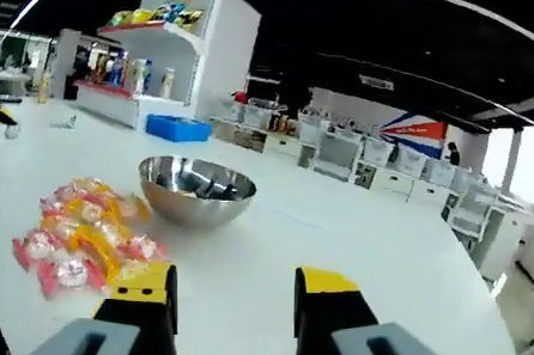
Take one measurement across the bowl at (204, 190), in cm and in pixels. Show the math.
True size ≈ 16.2 cm
Edge pixels: (141, 185), (250, 202)
Apparent size = √((250 - 141)² + (202 - 185)²) = 110 px
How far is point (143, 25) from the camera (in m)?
1.091
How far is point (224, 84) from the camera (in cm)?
338.7
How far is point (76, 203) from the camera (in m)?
0.323
